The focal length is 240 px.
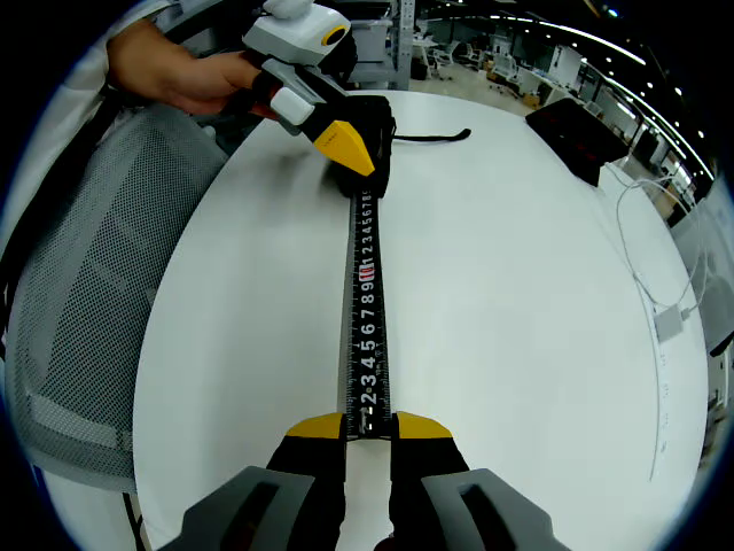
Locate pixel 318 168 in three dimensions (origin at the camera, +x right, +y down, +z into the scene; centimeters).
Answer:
(-5.8, -13.7, 23.9)

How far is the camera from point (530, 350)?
0.152 metres

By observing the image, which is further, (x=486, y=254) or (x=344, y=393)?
(x=486, y=254)

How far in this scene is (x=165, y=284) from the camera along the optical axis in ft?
0.571

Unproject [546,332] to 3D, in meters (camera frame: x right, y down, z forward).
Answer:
(0.143, 0.032, 0.158)

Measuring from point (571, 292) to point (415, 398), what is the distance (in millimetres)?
181

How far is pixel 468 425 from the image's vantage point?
13.2 cm

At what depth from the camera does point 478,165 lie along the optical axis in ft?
0.818

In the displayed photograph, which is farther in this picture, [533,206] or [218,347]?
[533,206]

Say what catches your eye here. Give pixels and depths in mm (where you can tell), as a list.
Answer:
- mesh chair (103, 299)
- blade (368, 311): 143 mm
- black tape measure case (368, 137): 171 mm

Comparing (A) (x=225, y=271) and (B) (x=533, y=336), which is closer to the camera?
(B) (x=533, y=336)

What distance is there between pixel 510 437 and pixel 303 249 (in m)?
0.212

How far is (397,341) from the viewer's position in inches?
6.17

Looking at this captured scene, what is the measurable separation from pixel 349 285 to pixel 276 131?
306 millimetres

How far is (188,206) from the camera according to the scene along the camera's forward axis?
22.8cm

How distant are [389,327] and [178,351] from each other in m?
0.170

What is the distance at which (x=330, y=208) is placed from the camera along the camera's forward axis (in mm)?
209

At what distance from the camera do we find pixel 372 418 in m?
0.108
